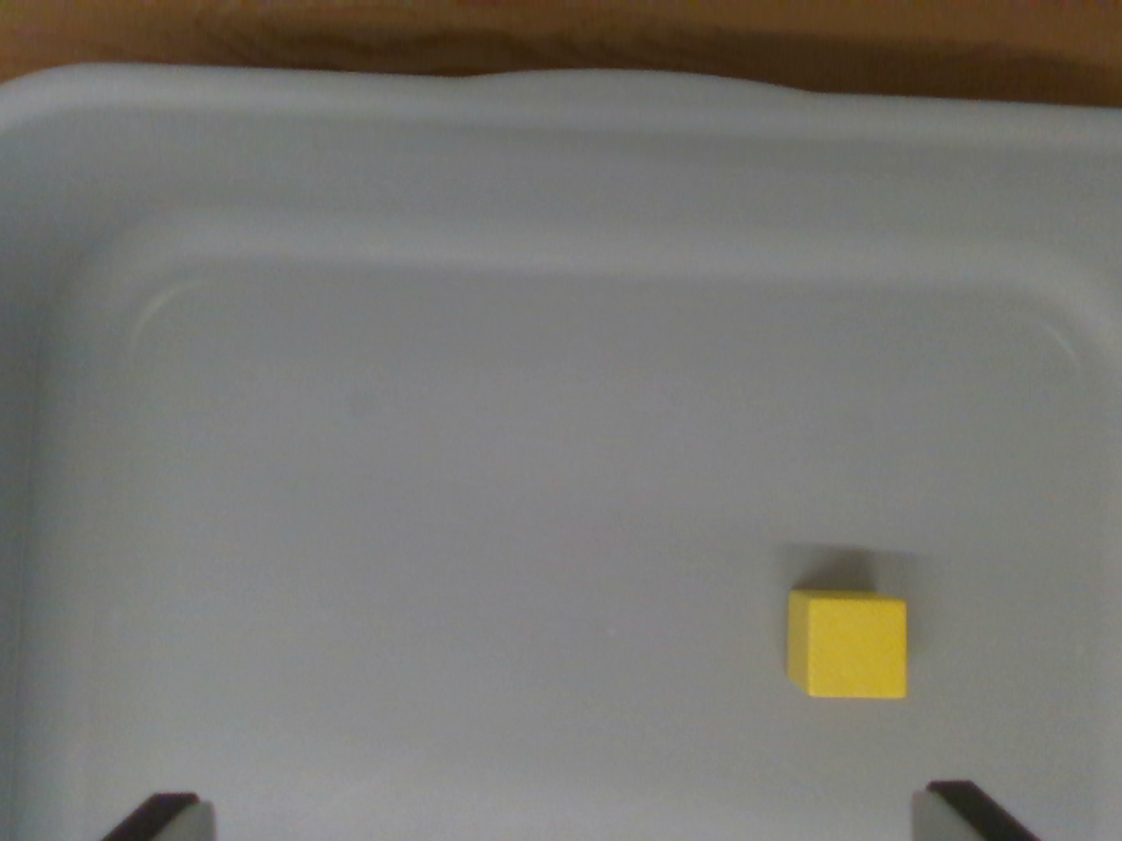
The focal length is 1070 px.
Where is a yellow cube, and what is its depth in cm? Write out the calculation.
Location: (847, 645)
Edge pixels: (788, 644), (907, 644)
Size in pixels = 907 − 788 = 119 px
Actual size ≈ 5.4 cm
Distance = focal length × actual size ÷ size in pixels = 1070 × 5.4 ÷ 119 = 48.6 cm
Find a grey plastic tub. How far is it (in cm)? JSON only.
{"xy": [526, 193], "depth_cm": 52.6}
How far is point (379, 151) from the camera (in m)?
0.474
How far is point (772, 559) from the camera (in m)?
0.526
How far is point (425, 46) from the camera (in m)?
0.534
